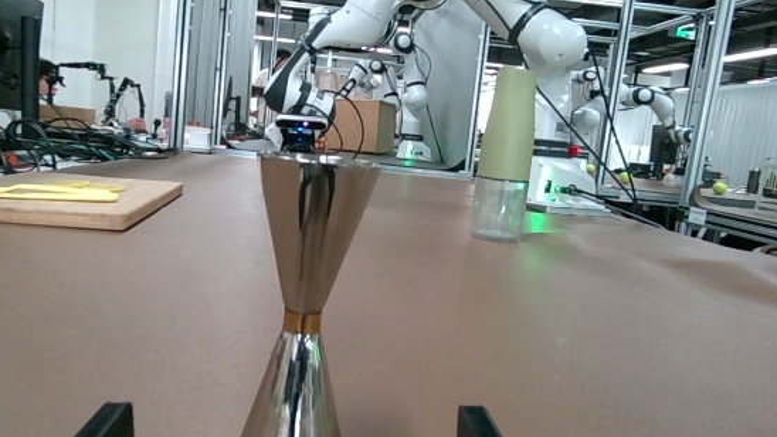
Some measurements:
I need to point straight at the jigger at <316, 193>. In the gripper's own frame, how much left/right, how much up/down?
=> Right by 0.5 centimeters, up by 6.5 centimeters
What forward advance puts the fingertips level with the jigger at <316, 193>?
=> 2.9 centimeters
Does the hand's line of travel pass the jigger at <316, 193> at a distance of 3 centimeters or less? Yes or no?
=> No
